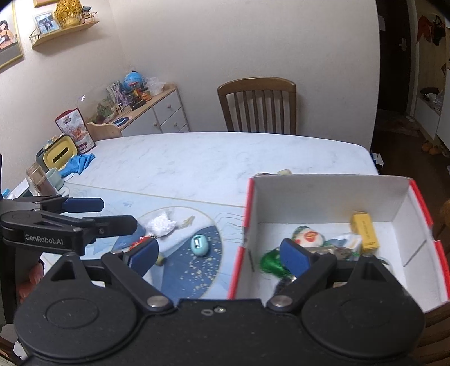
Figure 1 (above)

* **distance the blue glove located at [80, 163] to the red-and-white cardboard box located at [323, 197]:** 86.6 cm
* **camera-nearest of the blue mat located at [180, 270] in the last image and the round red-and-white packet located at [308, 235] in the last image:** the round red-and-white packet
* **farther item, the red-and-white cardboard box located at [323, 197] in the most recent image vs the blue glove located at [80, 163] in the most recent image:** the blue glove
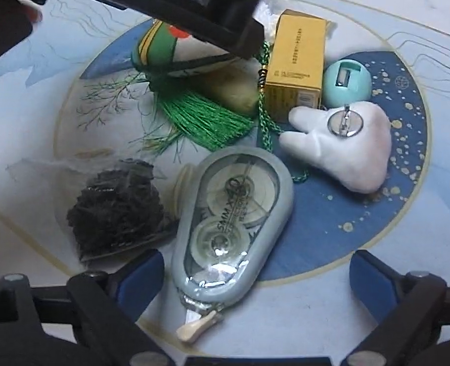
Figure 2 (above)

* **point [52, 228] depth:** 19.2 cm
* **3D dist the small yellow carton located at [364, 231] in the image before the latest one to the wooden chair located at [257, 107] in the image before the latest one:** 107.5 cm
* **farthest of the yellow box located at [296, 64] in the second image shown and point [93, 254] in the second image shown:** the yellow box located at [296, 64] in the second image shown
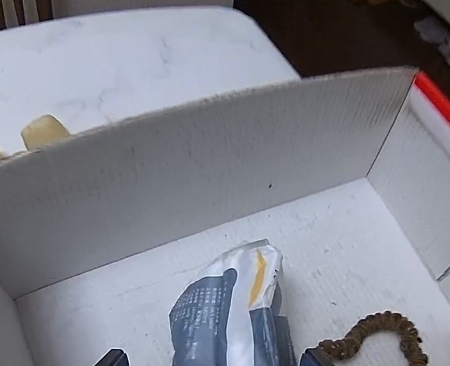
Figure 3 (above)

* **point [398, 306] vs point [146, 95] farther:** point [146, 95]
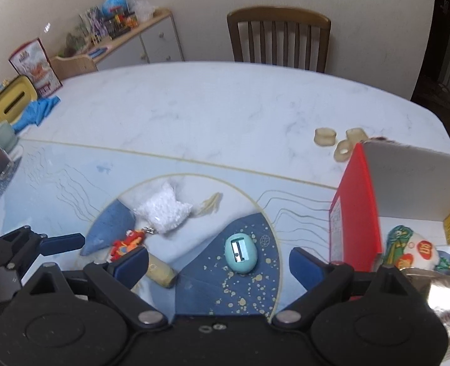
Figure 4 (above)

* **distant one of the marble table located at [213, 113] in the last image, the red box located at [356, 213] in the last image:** the marble table
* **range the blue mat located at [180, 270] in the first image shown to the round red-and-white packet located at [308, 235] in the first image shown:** 21.9 cm
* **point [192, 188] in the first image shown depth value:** 49.7 cm
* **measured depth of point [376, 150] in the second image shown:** 17.1 cm
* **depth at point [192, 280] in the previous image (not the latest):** 24.4 cm
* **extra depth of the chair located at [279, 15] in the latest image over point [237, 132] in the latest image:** 46.3 cm
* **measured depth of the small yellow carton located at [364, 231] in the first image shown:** 27.8 cm
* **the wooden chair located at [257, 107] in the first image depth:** 118.6 cm
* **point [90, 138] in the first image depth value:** 85.0 cm
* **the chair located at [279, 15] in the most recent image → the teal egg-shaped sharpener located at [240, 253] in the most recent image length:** 101.9 cm
